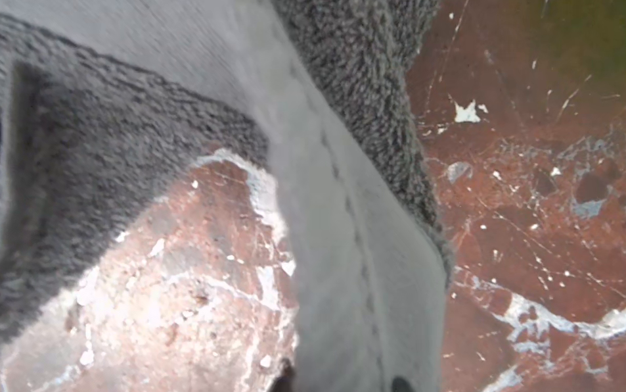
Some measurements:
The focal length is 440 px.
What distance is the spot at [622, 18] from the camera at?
About 18.4 cm.
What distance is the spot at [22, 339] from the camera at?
About 16.9 cm.
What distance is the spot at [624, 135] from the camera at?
About 19.8 cm.
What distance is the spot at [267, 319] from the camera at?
About 18.5 cm.
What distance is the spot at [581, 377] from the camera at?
About 22.5 cm.
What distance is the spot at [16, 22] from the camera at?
About 11.0 cm.
